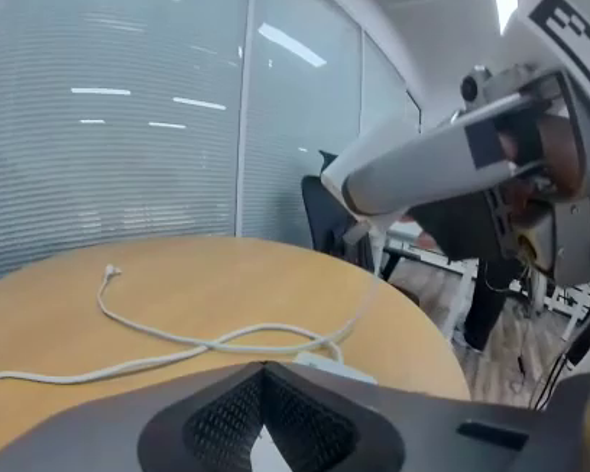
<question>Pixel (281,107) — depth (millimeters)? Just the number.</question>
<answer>1081</answer>
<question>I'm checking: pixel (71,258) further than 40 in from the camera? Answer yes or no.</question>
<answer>no</answer>
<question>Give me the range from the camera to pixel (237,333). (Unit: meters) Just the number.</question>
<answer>0.269</answer>
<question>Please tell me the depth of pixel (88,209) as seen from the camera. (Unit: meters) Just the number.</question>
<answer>0.558</answer>
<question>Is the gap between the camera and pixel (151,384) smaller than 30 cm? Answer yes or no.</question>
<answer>yes</answer>
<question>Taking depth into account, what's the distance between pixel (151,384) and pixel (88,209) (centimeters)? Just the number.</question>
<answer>73.6</answer>
